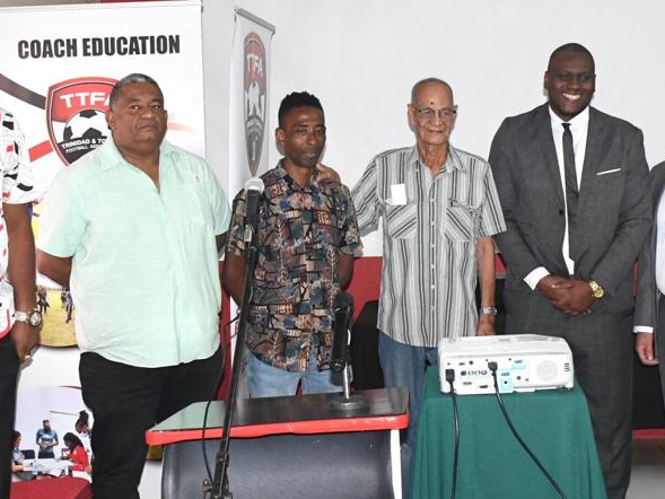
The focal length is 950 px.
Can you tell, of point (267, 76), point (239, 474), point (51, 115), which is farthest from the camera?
point (267, 76)

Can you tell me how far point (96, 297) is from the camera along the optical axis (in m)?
3.13

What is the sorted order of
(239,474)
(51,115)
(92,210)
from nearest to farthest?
(239,474) → (92,210) → (51,115)

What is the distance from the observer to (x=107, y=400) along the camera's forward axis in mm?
3150

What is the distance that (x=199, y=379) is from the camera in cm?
327

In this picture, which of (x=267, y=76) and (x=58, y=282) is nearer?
(x=58, y=282)

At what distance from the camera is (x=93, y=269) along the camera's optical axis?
3125mm

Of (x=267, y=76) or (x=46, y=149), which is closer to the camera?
(x=46, y=149)

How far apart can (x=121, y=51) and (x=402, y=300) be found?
162 centimetres

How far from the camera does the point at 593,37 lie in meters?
5.27

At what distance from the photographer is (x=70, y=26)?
4.07 meters

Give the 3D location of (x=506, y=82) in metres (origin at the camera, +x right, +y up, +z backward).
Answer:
(0.99, 0.94, -5.34)

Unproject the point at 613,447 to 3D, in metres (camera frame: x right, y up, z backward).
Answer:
(1.09, -0.77, -3.63)

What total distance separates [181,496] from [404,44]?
3415 millimetres

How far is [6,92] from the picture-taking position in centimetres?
409

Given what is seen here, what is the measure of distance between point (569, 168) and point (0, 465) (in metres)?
2.29

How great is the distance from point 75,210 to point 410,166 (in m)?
1.29

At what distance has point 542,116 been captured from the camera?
3.74 meters

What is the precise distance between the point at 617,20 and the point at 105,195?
3346mm

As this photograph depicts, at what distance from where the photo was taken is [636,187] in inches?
144

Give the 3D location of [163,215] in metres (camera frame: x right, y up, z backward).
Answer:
(-0.56, 0.11, -3.15)

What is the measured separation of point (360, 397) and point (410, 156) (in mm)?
1446

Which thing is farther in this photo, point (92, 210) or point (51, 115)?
point (51, 115)
